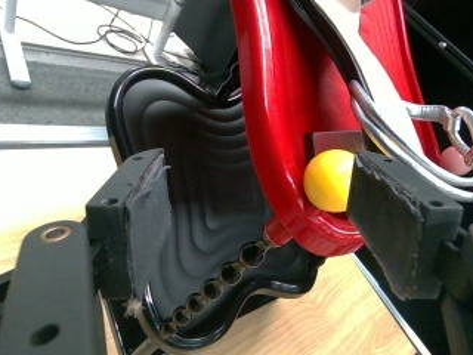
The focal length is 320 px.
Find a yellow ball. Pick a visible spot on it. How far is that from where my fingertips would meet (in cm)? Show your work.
Where the fingertips would meet: at (253, 163), depth ≈ 10.8 cm
Yellow ball: at (330, 167), depth ≈ 15.7 cm
Forward = object depth - fingertip depth = 15.7 - 10.8 = 4.9 cm
Right of the fingertips ≈ 4.0 cm
Down from the fingertips ≈ 0.0 cm
Total distance = sqrt(forward^2 + right^2 + down^2) = sqrt(4.9^2 + 4.0^2 + 0.0^2) = 6.3 cm
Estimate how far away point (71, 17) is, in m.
1.806
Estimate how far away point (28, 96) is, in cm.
130.9
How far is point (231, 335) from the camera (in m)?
0.450
